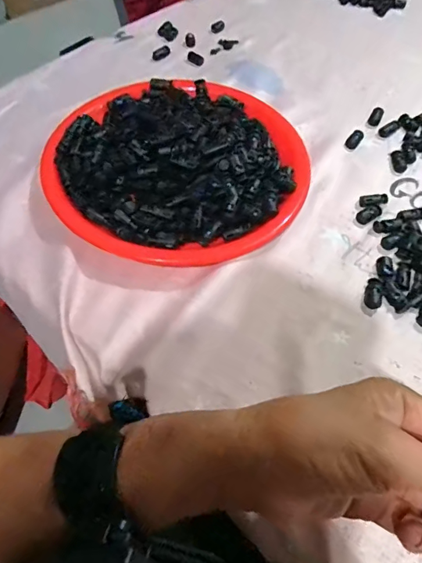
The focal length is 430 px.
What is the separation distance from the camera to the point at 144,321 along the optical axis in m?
0.348

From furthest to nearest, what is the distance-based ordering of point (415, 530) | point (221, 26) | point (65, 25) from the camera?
point (65, 25) → point (221, 26) → point (415, 530)

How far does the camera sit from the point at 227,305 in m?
0.355

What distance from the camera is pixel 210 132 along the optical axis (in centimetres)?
42.9

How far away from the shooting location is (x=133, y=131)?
42.5 centimetres

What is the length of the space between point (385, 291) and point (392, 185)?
14.4cm

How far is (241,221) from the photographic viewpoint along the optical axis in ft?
1.262

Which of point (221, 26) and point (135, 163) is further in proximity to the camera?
point (221, 26)

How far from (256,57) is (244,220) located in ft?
1.022

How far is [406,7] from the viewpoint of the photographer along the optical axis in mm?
666

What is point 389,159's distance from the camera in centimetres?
46.9

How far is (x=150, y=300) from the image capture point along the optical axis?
36.1cm

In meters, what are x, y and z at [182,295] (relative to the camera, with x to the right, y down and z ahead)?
(-0.024, 0.012, 0.359)

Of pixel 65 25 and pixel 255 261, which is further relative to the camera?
pixel 65 25

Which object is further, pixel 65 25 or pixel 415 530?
pixel 65 25

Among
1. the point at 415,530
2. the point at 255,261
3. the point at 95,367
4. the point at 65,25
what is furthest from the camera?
the point at 65,25

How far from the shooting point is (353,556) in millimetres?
263

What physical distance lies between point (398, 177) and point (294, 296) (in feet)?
0.651

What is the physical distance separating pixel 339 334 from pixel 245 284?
88 millimetres

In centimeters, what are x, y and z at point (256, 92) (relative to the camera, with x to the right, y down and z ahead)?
(5.6, -23.3, 52.5)

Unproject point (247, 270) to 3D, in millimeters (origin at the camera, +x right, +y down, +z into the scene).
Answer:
(32, -9, 374)

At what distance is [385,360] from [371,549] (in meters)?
0.132

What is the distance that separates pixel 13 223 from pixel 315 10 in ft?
1.844
